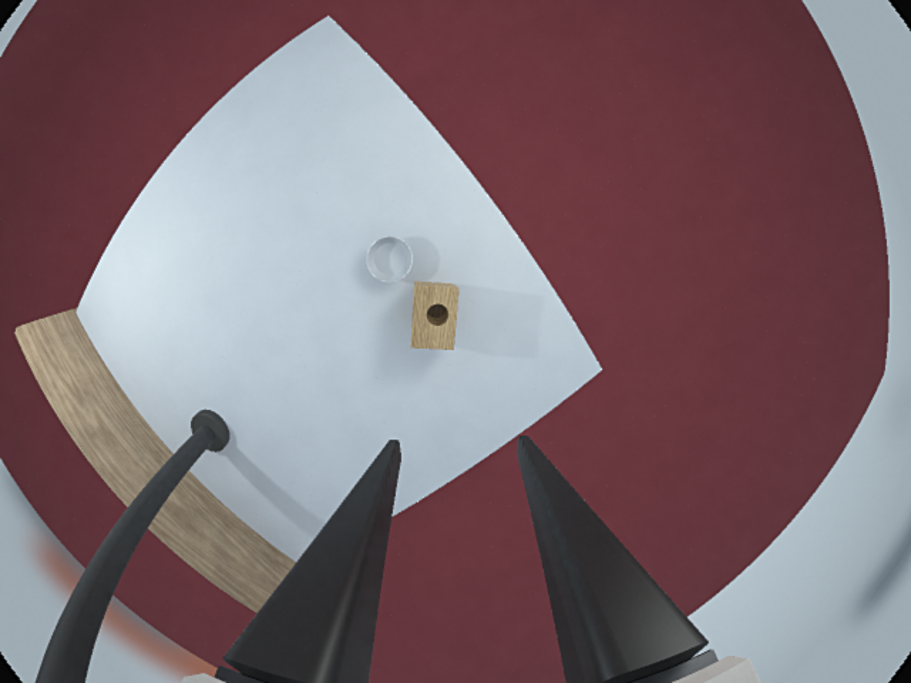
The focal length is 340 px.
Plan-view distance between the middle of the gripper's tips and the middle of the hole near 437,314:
12mm
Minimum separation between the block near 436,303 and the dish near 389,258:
17mm
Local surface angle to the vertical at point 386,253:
89°
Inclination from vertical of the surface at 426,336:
90°
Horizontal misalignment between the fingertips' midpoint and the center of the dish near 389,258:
95mm
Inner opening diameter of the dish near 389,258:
67mm
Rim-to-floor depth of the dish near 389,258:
20mm
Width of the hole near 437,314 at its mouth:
32mm
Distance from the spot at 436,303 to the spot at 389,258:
115mm
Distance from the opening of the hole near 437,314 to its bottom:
59mm
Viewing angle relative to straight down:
16°
